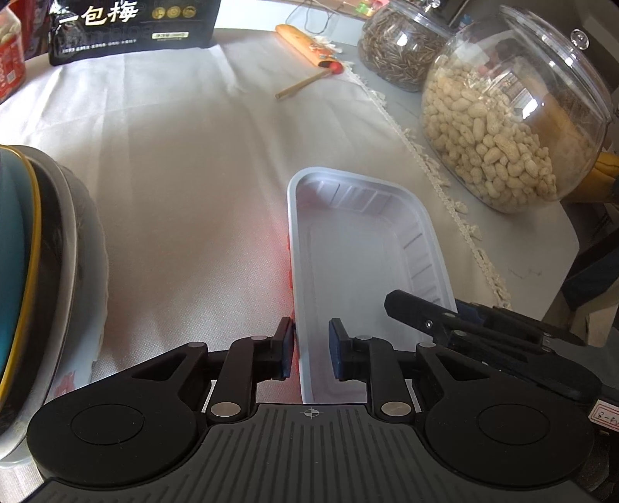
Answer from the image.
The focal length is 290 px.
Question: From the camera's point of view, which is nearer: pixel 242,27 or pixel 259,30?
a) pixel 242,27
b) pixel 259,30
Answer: b)

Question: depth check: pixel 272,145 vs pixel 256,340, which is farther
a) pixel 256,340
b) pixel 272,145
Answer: b)

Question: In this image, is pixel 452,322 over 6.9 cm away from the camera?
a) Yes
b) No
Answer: a)

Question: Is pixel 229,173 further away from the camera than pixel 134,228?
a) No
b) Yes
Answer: b)

